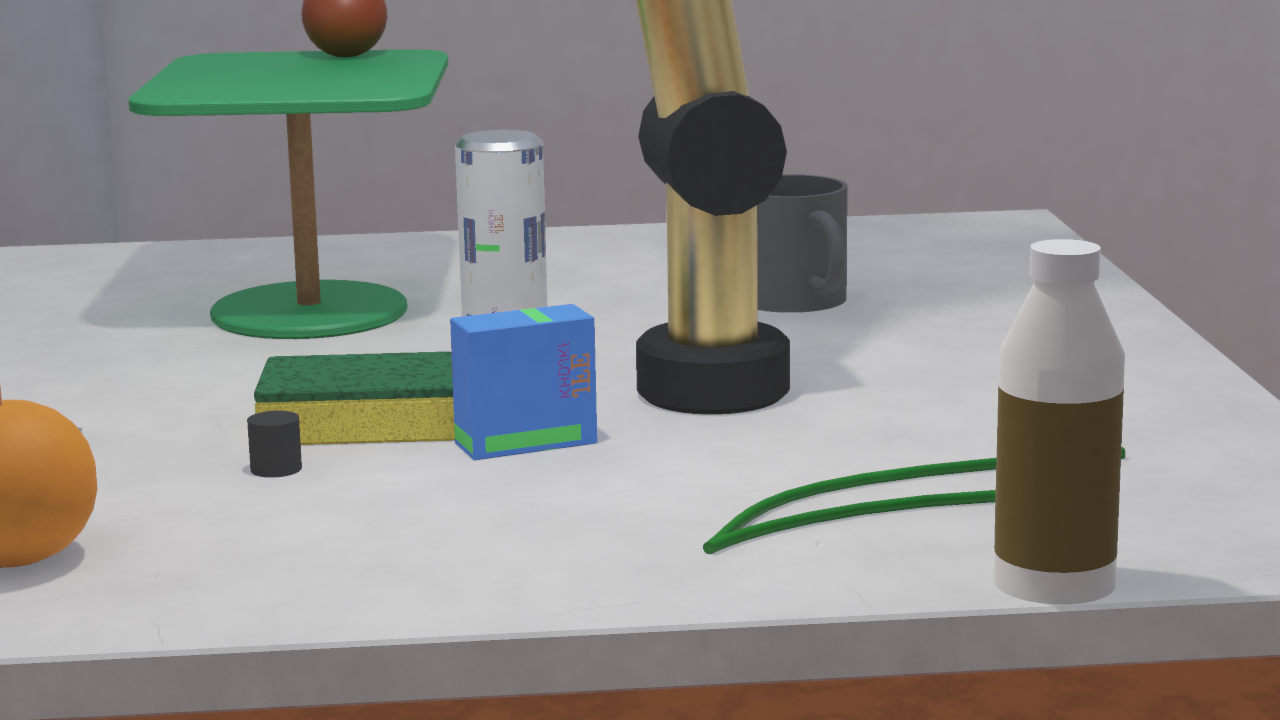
Given the bottle at (1059, 435) and the mug at (802, 245), the farther one from the lens is the mug.
Seen from the camera, the point at (1093, 415) lies at a depth of 102cm.
The camera sees the cap at (274, 444) at a depth of 123cm.
From the viewpoint of this photo, the box at (524, 381) is 125cm away.
The depth of the point at (402, 415) is 128cm.
The range from the camera to the point at (174, 121) is 498cm.
Relative to the camera, the point at (362, 21) sits at a depth of 155cm.
The distance between the lens and the point at (743, 101) is 129cm.
